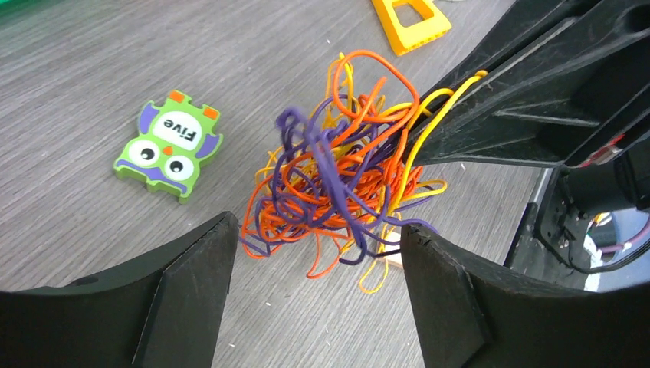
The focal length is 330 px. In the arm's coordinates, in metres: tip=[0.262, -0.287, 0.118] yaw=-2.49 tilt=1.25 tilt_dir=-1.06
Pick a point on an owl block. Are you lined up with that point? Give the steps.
Owl block: at (163, 157)
Going straight down, the gripper lands at: (318, 225)
Offset right in the picture ≈ -0.074 m
Offset up in the picture ≈ 0.056 m
Picture right, in the arm's axes = (cos(yaw), sin(yaw)) = (cos(-2.49), sin(-2.49)) = (-0.795, -0.606)
Picture up, in the arm's axes = (-sin(yaw), cos(yaw)) = (0.606, -0.795)
Move = offset right × picture right + offset up × picture up = -0.074 × (-0.795, -0.606) + 0.056 × (0.606, -0.795) = (0.093, 0.000) m
Goal = tip + move = (0.262, -0.287) + (0.093, 0.000) = (0.355, -0.287) m
Length of the move = √(0.093² + 0.000²) = 0.093 m
Lined up (within 0.02 m)? 0.093 ≥ 0.02, so no
